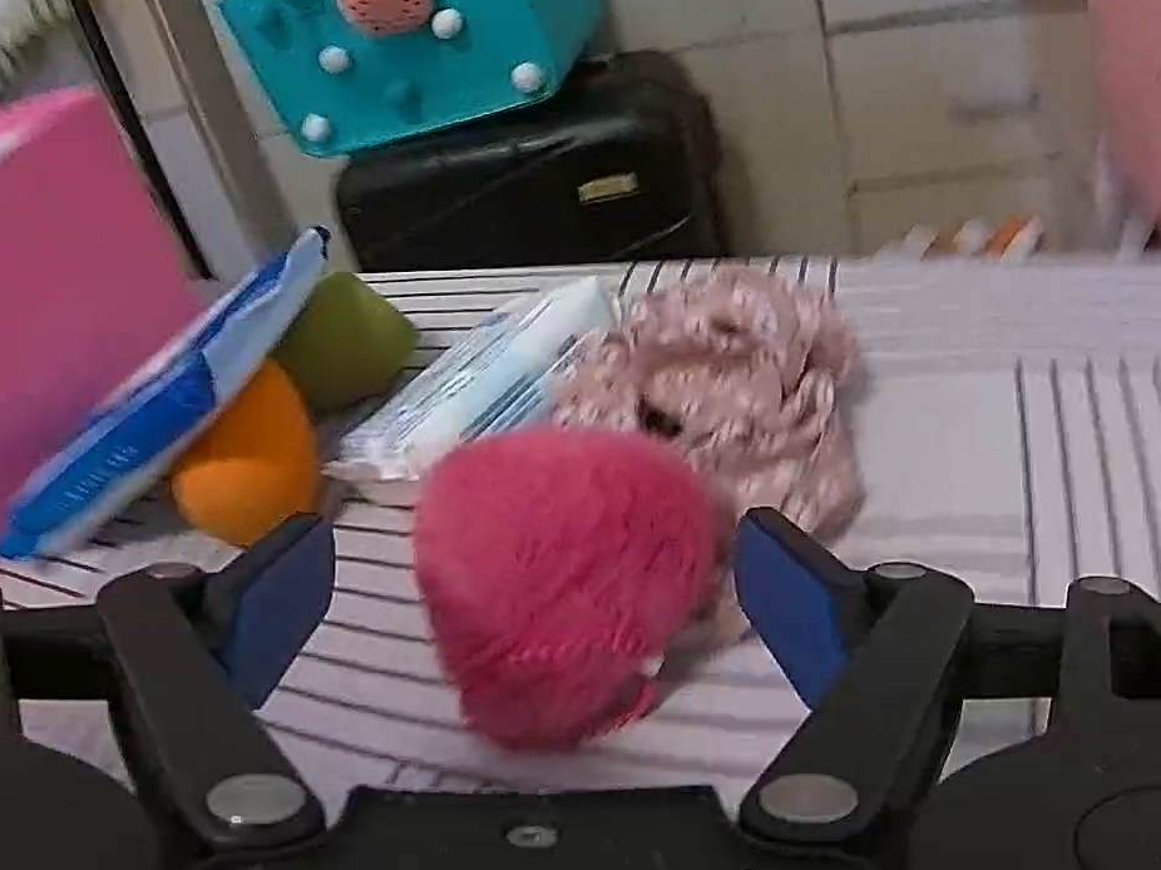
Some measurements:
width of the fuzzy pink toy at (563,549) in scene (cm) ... 6
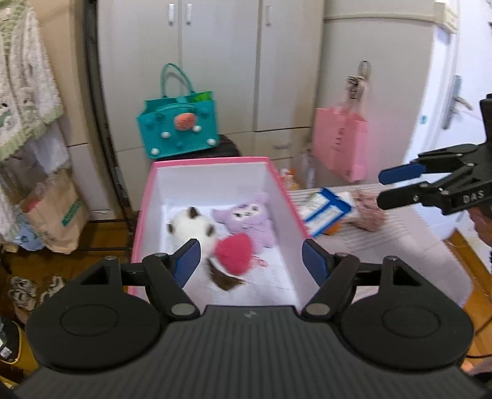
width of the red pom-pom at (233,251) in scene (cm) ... 5
